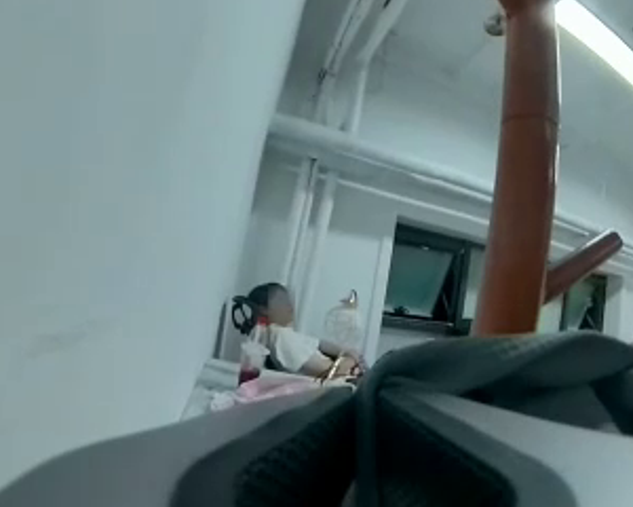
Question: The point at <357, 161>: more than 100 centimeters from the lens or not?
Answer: yes

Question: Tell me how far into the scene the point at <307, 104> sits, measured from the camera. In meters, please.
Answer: roughly 2.096 meters

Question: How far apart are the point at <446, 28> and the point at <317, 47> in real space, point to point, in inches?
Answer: roughly 39.5 inches

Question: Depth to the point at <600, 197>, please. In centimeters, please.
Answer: roughly 268.0 centimeters

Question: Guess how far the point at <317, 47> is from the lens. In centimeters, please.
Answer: roughly 211.6 centimeters

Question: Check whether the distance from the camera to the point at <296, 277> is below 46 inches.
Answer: no

